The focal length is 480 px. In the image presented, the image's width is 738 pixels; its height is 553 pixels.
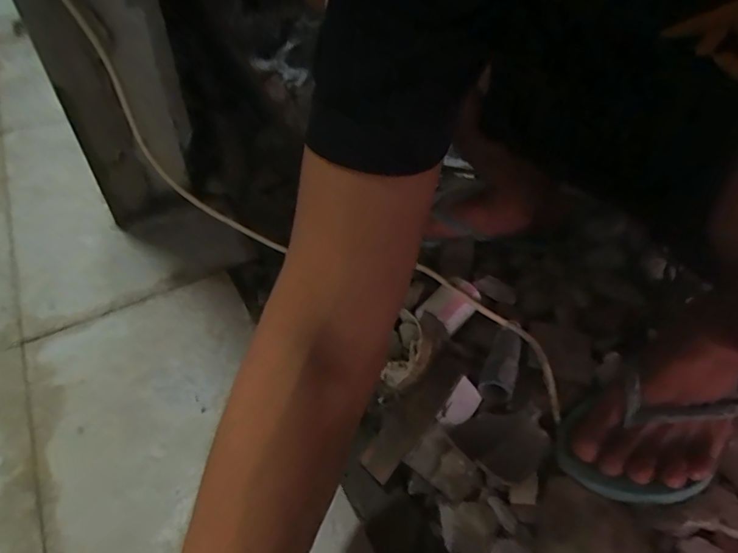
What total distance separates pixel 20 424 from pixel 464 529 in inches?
16.50

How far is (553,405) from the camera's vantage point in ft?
1.468

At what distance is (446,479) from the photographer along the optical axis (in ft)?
1.421

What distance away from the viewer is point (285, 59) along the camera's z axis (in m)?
0.976

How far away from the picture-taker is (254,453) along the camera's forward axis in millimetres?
233

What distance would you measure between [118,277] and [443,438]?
42.0 centimetres

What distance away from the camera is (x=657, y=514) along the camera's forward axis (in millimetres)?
378

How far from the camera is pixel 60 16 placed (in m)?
0.448

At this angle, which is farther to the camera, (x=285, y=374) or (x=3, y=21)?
(x=3, y=21)

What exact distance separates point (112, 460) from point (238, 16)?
3.064ft

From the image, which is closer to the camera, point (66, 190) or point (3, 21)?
point (66, 190)

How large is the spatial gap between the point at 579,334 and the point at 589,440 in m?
0.139

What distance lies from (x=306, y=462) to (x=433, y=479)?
8.72 inches

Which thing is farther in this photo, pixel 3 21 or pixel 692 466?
pixel 3 21

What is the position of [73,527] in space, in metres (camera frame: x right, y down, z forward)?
(-0.238, 0.202, 0.383)

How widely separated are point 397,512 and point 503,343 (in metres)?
0.190

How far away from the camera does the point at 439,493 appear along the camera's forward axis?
1.421 feet

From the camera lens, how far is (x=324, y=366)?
0.824 ft

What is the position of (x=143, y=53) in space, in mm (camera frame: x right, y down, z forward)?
(-239, -236, 504)

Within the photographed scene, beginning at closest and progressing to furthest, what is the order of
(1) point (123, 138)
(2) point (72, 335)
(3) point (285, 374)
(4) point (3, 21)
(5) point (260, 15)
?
(3) point (285, 374) < (2) point (72, 335) < (1) point (123, 138) < (4) point (3, 21) < (5) point (260, 15)

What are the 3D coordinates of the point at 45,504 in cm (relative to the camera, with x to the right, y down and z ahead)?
(-27.0, 19.1, 39.8)

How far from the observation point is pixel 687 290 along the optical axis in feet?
1.823

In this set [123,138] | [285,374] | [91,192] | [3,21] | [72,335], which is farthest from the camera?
[3,21]
